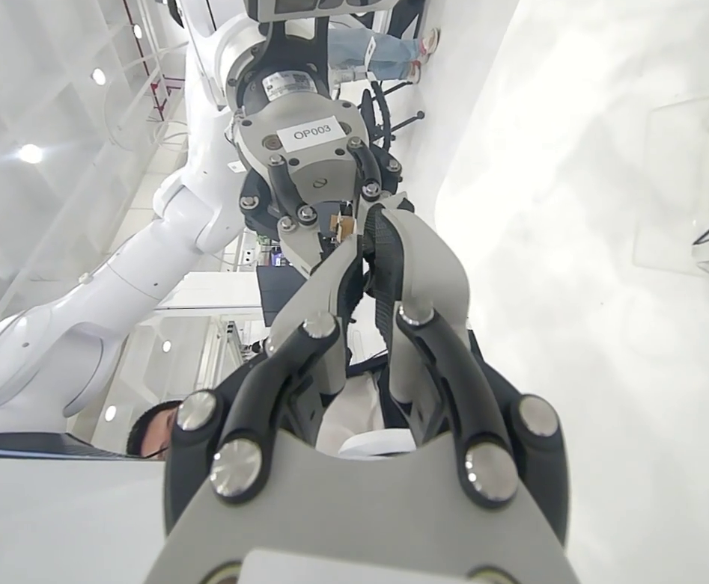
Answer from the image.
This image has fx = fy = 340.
The actual distance between the spot at pixel (410, 176) and the spot at pixel (585, 3) is close to 237 cm.
The actual distance between the spot at pixel (465, 45) and the spot at pixel (88, 244) is close to 489 cm.
The actual distance between the spot at pixel (117, 339) and the spot at pixel (400, 118) is close to 274 cm.
The scene depth at the spot at pixel (460, 72) is 167 cm.
